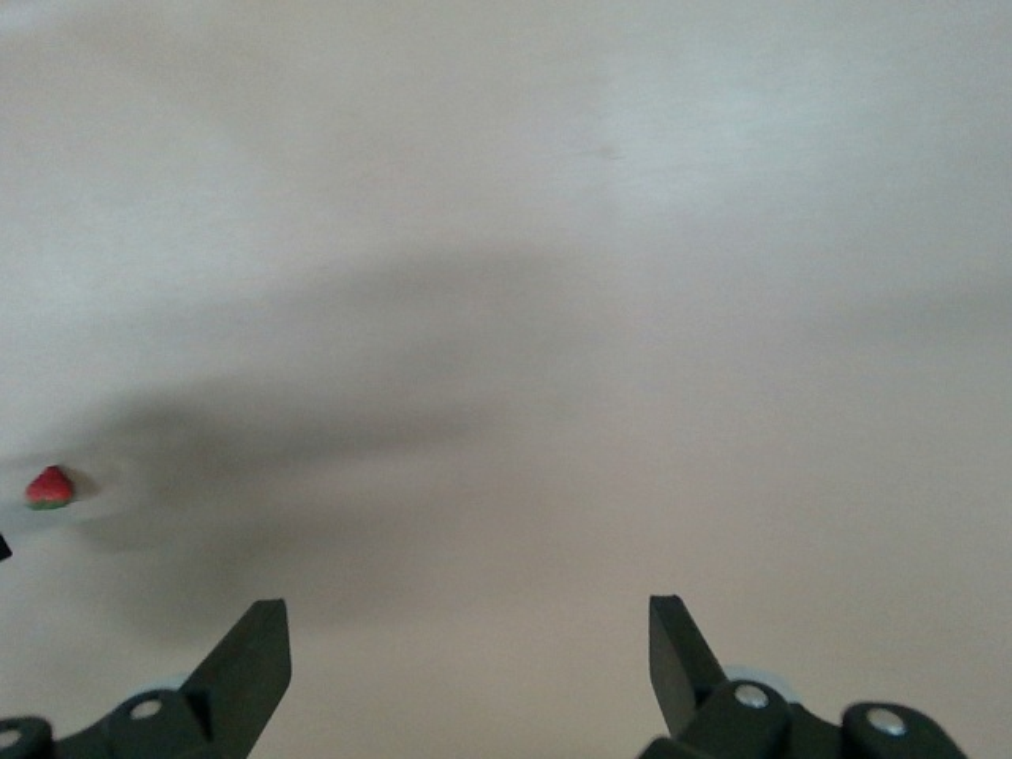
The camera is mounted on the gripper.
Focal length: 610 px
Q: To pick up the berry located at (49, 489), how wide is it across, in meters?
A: 0.040 m
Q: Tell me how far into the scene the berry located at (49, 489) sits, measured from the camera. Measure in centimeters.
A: 52.8 cm
